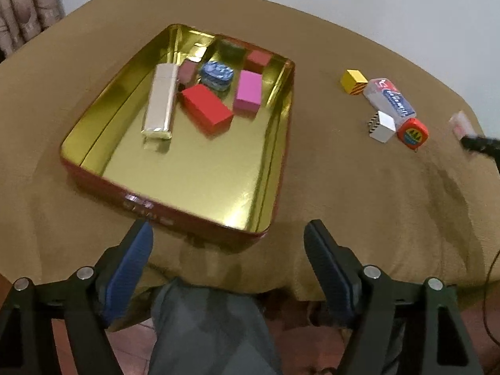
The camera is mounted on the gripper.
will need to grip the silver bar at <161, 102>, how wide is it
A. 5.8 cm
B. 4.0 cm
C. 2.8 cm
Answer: C
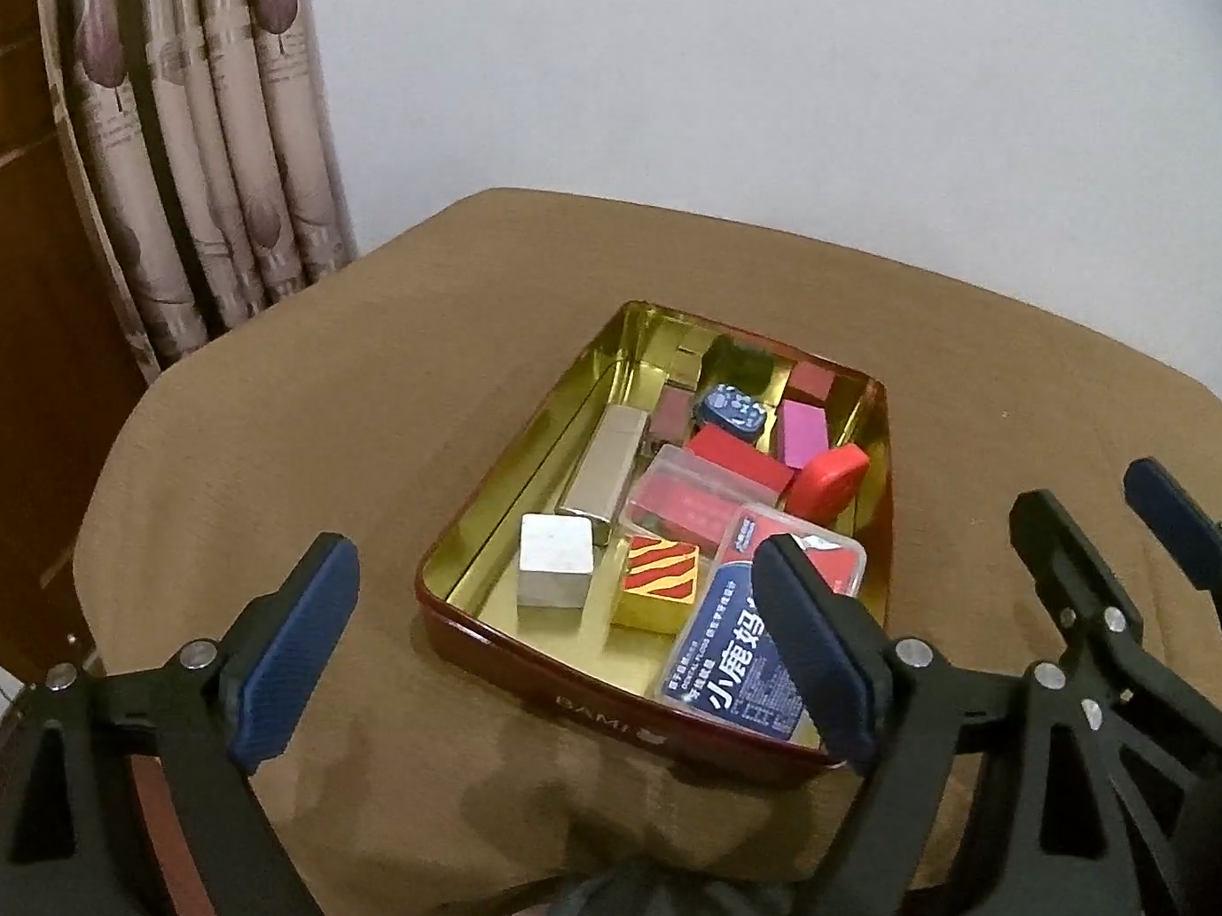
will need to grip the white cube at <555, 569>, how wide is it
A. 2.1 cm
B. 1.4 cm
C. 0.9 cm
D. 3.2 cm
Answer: D
